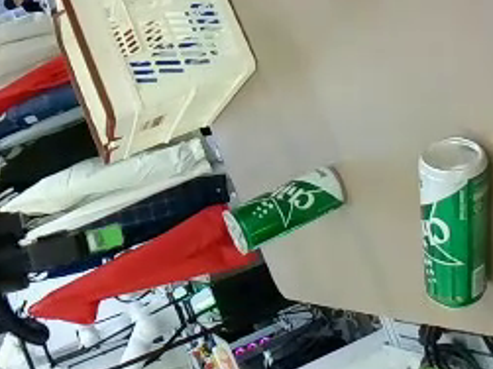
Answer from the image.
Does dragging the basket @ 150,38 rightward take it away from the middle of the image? no
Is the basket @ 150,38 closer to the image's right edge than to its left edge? no
